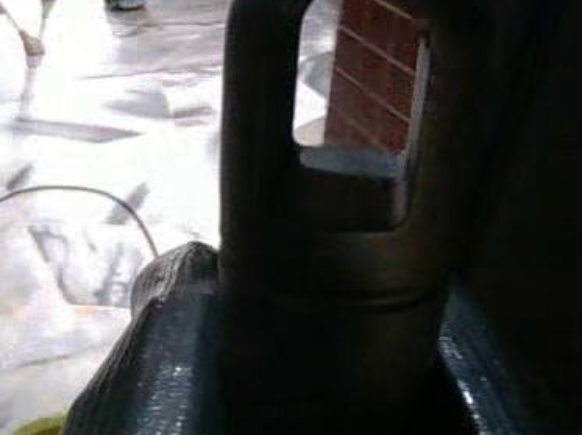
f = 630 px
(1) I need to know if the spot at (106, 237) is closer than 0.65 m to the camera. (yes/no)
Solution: No.
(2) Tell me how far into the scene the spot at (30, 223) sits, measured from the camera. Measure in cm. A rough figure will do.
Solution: Roughly 127 cm.
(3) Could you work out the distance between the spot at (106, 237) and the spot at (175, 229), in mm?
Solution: Roughly 140 mm.
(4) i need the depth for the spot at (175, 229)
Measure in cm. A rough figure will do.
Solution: Roughly 129 cm.
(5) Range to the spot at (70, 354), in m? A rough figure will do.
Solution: Roughly 1.02 m.
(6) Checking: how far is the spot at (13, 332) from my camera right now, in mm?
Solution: Roughly 1046 mm.
